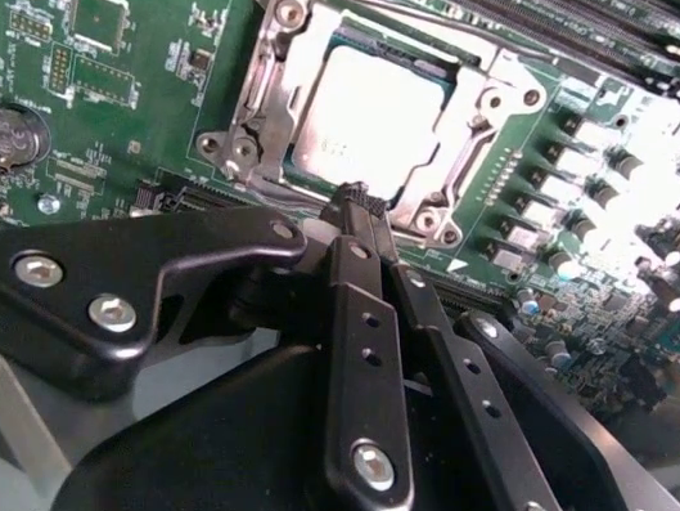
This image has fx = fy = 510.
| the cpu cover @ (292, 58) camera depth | 6 inches. |
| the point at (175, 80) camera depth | 7 inches. |
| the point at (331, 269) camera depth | 4 inches. |
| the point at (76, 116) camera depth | 7 inches. |
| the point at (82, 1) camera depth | 6 inches. |
